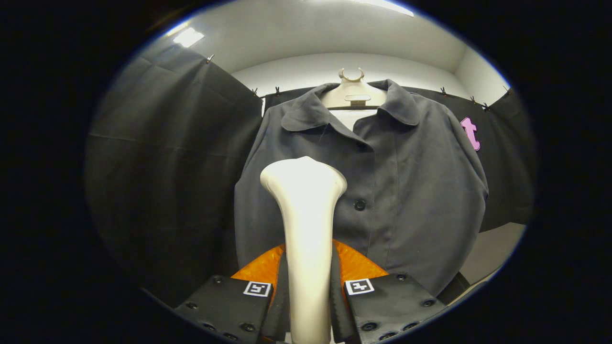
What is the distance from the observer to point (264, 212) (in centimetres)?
24.9

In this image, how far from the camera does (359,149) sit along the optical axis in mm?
234

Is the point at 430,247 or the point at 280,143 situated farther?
the point at 280,143

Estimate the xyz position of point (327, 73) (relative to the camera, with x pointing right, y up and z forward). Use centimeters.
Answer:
(20.9, 151.4, 153.9)

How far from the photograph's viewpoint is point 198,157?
0.624 m

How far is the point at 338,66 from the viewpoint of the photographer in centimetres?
151.2

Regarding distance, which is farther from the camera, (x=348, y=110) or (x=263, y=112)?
(x=263, y=112)

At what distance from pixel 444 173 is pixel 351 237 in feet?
0.647

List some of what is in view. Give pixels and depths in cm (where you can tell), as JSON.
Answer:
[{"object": "grey shirt", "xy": [406, 190], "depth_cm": 20.6}, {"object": "white garment steamer", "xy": [306, 210]}, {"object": "white wall", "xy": [306, 67], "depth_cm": 164.3}, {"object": "hanger", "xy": [352, 92]}]

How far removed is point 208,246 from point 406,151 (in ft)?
3.033

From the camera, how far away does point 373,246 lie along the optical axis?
0.658 ft

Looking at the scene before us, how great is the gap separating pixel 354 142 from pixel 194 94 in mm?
846

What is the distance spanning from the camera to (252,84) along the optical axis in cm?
187.4

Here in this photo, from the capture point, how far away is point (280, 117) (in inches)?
11.94

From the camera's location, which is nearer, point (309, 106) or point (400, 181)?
point (400, 181)

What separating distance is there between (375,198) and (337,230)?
7.9 cm

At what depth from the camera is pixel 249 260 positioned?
0.234 m

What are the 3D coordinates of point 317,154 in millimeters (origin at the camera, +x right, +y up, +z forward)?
(11, 44, 253)
